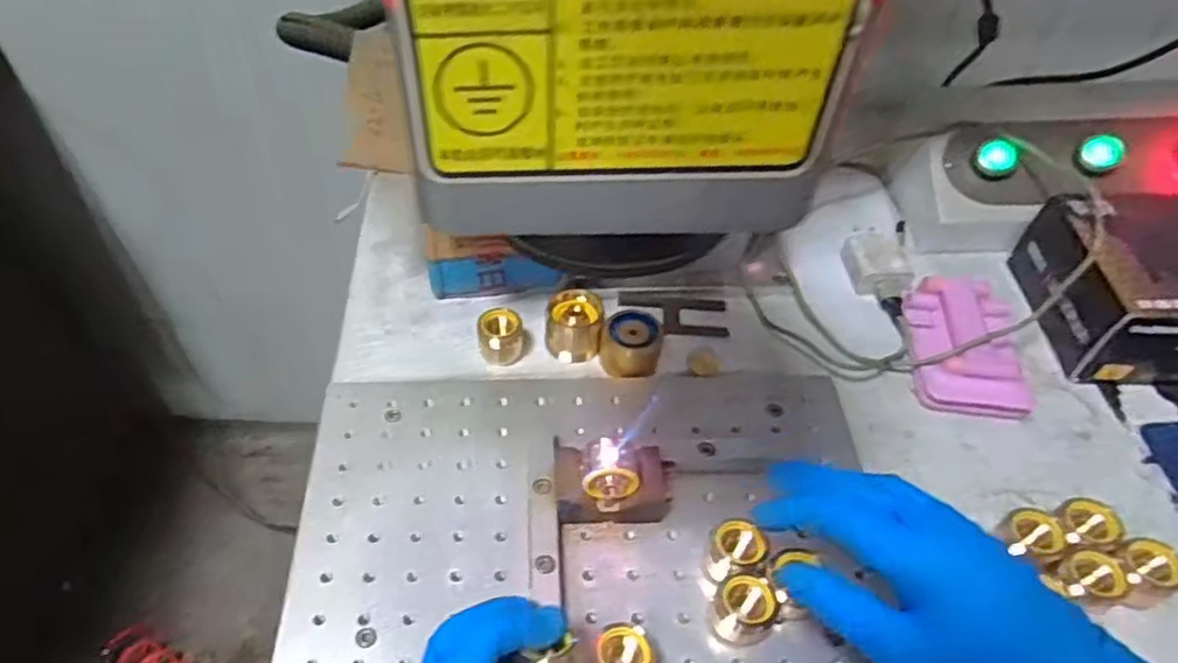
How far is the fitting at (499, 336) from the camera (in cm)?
51.4
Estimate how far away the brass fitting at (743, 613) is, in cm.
38.4
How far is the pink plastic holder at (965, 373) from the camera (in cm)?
49.4
